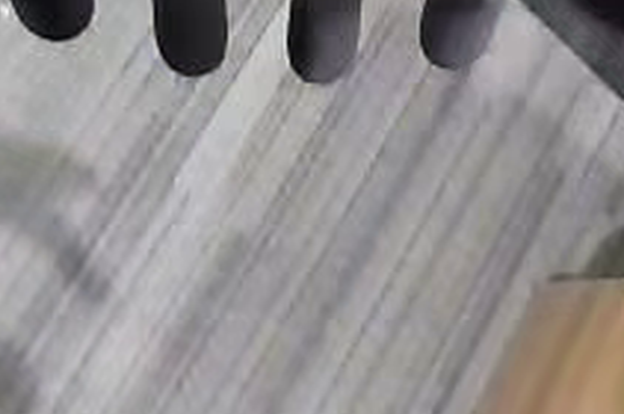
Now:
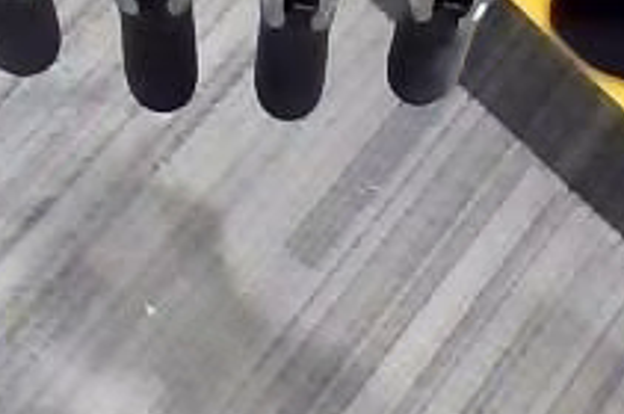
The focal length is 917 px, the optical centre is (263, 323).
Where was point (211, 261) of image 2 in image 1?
out of view
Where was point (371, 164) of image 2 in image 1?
out of view
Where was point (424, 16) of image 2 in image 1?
on the gripper
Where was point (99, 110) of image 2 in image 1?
out of view
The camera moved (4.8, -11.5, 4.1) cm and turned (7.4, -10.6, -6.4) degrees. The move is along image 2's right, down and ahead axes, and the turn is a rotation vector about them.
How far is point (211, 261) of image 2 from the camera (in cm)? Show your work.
In image 1: out of view, so can't triangulate
Depth by eye ≈ 60.7 cm
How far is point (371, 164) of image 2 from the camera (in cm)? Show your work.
In image 1: out of view, so can't triangulate
Depth by eye ≈ 63.7 cm
